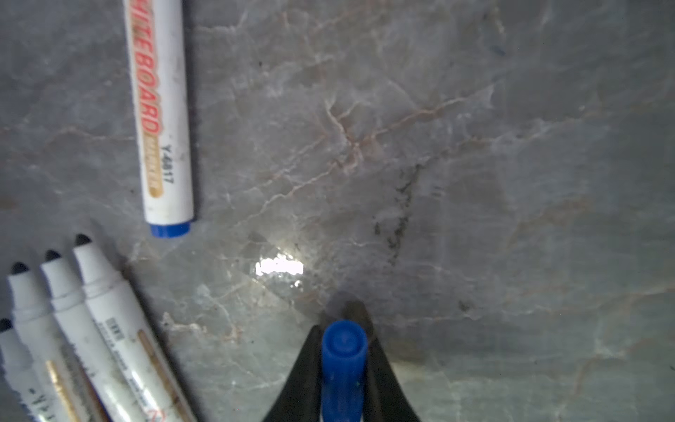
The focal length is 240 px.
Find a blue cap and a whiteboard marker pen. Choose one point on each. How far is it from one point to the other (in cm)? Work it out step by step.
Blue cap: at (345, 340), depth ≈ 7.7 cm
Whiteboard marker pen: at (111, 301), depth ≈ 9.4 cm
Offset in the image plane ≈ 9.3 cm
Depth offset = 9.4 - 7.7 = 1.7 cm
Distance = √(offset in the image plane² + depth offset²) = √(9.3² + 1.7²) = 9.5 cm
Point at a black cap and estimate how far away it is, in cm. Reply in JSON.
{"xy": [83, 239], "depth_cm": 9.3}
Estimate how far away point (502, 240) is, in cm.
8.0
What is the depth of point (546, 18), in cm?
6.4
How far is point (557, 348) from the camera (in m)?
0.09
